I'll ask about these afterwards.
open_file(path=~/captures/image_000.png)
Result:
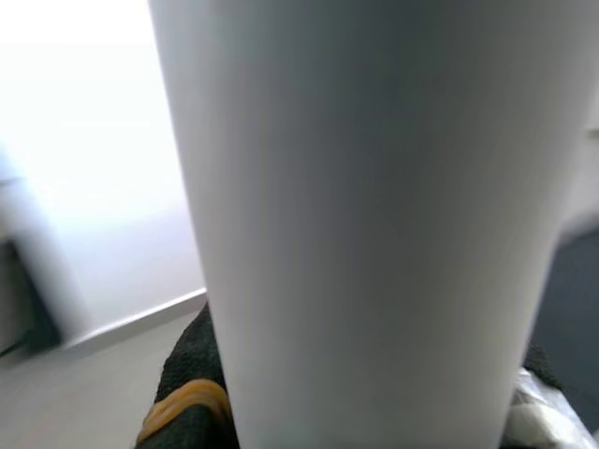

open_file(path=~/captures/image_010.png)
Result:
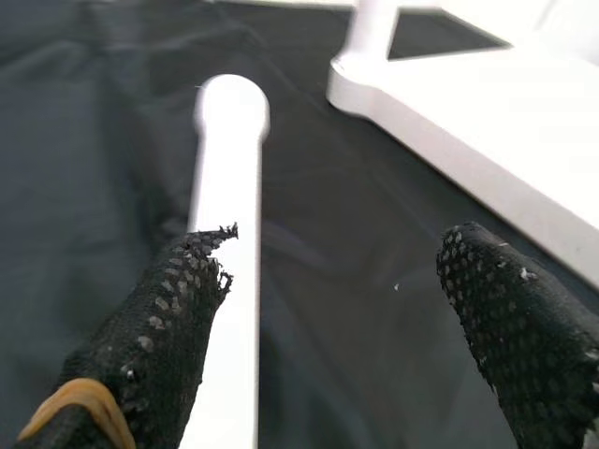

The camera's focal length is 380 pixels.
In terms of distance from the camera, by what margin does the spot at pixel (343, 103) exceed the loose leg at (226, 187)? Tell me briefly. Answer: 16.2 centimeters, approximately.
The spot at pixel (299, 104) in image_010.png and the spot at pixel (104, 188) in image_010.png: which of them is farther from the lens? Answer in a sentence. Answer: The spot at pixel (299, 104) in image_010.png, it's more distant.
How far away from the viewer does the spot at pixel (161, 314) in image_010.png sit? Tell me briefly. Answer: Roughly 6.4 centimeters from the viewpoint.
